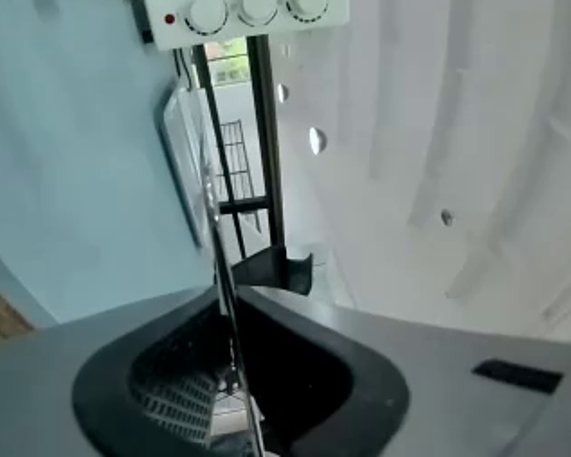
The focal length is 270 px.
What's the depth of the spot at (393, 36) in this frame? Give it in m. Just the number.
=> 3.272
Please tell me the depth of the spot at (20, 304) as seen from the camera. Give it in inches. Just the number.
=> 3.8
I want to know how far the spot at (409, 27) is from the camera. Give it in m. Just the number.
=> 2.968
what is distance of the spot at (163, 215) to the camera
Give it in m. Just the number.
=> 0.319
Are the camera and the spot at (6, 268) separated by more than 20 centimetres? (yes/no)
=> No.
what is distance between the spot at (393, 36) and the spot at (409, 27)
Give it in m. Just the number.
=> 0.337
